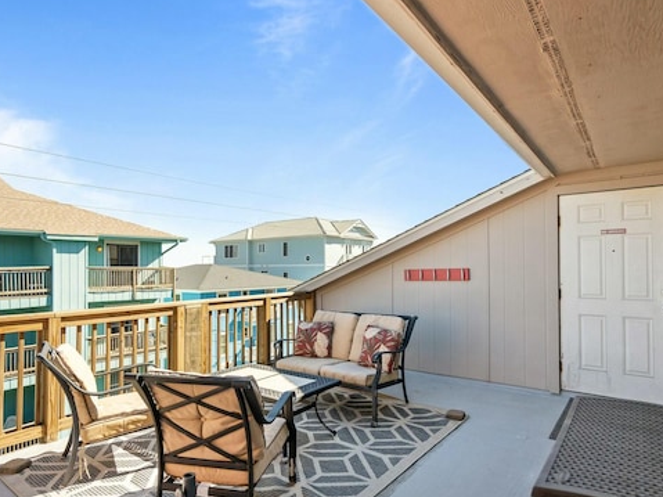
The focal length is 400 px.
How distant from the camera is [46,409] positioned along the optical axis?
9.82 ft

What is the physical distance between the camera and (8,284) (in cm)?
795

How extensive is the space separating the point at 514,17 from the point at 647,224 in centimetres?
332

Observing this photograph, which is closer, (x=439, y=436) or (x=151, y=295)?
(x=439, y=436)

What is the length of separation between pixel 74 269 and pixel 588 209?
9.60 m

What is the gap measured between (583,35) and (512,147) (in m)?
1.66

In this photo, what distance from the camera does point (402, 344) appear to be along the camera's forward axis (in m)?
4.00

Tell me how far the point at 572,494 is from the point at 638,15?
71.5 inches

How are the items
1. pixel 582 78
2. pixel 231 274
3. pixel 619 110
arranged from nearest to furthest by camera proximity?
1. pixel 582 78
2. pixel 619 110
3. pixel 231 274

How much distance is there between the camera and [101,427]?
2502 mm

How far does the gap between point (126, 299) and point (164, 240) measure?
1749 mm

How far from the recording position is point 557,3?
1609 mm

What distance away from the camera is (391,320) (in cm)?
424

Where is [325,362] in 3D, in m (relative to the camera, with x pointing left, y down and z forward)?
(0.06, 1.18, 4.12)

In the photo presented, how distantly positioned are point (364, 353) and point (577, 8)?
10.4 feet

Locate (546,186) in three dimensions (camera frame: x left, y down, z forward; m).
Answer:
(-2.33, -0.67, 4.50)

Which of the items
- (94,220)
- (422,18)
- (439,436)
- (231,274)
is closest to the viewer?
(422,18)

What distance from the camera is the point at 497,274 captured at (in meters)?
4.75

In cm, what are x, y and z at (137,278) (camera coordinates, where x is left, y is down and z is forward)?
(497, 80, 1008)

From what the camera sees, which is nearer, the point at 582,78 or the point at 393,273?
the point at 582,78

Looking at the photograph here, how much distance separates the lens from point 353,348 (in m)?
4.30

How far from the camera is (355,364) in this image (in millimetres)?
4021

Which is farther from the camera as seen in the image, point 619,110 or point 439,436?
point 439,436
